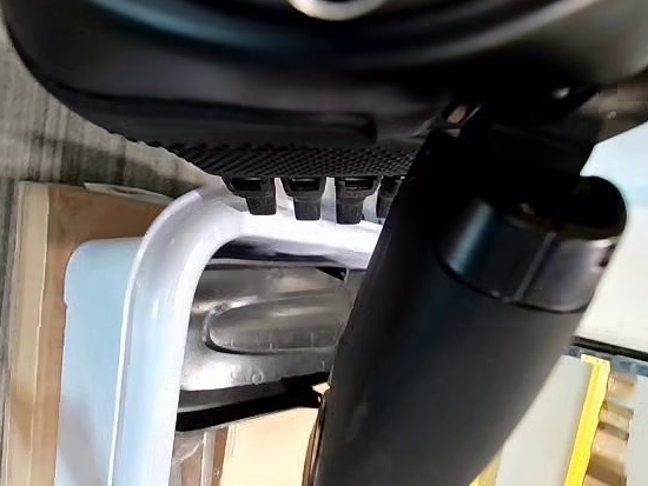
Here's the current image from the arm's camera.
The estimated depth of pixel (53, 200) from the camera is 38.7 cm.
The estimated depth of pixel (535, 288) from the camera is 6.0 cm.
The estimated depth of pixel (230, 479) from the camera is 34.5 cm.
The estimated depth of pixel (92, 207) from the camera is 41.2 cm.
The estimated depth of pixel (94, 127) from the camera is 53.8 cm.
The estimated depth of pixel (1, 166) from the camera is 47.2 cm.
